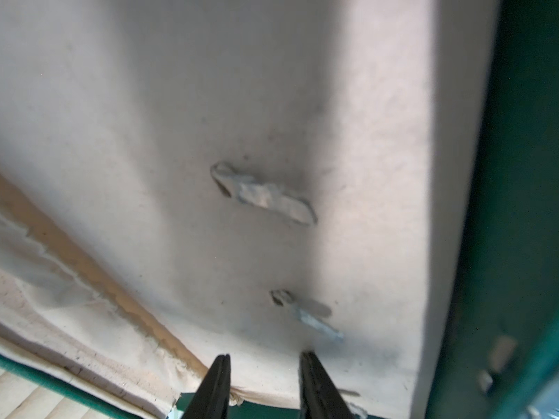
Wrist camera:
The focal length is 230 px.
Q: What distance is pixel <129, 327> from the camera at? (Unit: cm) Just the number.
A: 10.5
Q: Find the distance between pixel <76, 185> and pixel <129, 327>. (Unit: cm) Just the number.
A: 7.6
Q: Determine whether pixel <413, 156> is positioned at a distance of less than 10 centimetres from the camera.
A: yes
